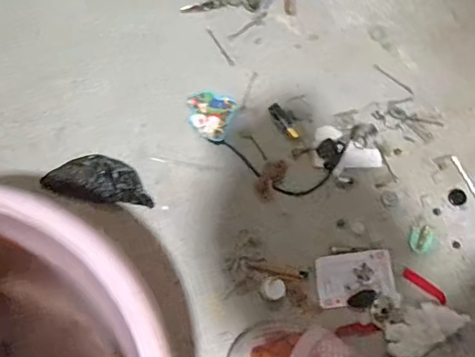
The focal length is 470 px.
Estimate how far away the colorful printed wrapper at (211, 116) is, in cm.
55.5
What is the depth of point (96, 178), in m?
0.526
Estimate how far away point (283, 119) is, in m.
0.548
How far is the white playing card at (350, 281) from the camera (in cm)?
52.0
